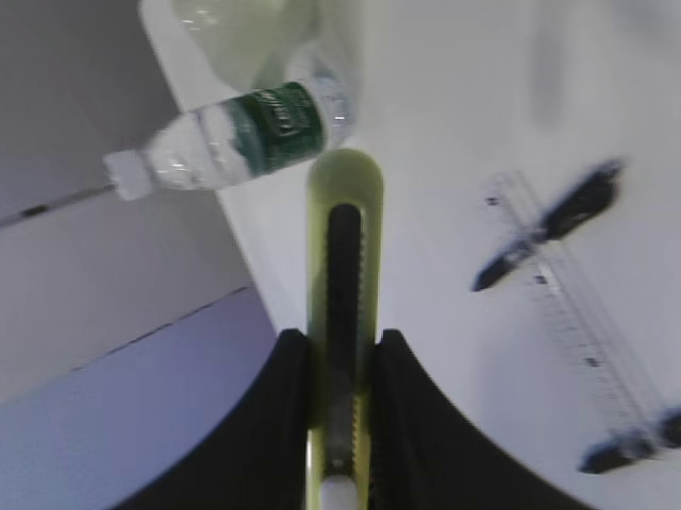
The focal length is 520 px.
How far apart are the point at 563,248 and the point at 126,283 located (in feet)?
4.20

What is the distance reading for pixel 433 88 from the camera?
0.32m

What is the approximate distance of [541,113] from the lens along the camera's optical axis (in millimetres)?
262

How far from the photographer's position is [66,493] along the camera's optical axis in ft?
4.32

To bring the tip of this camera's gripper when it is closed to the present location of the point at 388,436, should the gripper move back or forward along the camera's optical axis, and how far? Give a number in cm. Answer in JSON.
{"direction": "back", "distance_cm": 3.4}

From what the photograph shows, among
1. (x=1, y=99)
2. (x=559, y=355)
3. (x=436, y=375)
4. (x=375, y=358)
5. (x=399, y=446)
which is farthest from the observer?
(x=1, y=99)

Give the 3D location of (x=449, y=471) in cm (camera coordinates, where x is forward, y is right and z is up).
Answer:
(6.7, 1.4, -3.0)

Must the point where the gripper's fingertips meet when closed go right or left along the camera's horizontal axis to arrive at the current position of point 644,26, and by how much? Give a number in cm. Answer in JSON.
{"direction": "right", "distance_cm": 11.9}

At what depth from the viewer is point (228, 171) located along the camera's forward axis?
365 millimetres

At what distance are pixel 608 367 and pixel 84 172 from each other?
1.30 metres

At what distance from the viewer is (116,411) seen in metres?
1.37

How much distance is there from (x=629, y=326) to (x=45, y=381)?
137.5cm

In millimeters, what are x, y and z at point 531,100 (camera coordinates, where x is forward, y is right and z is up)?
(263, 95, 67)

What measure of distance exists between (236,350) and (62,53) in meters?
0.89

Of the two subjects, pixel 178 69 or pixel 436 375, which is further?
pixel 178 69

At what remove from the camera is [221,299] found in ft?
4.89

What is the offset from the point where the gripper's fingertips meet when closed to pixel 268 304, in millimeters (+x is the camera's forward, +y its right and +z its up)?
(741, -121, -90)

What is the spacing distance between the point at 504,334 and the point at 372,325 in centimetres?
28.2

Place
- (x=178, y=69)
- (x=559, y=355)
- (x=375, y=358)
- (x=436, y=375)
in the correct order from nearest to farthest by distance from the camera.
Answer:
(x=375, y=358) → (x=559, y=355) → (x=436, y=375) → (x=178, y=69)

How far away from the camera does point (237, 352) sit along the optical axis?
1.53 m

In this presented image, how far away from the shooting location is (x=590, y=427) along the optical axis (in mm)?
327

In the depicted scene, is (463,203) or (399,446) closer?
(399,446)

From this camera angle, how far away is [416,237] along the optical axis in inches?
15.80

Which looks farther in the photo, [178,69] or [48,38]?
[48,38]

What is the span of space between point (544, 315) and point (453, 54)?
0.16 m

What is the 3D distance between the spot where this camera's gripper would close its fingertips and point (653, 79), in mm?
178

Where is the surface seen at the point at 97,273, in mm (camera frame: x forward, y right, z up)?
(1328, -619, -98)
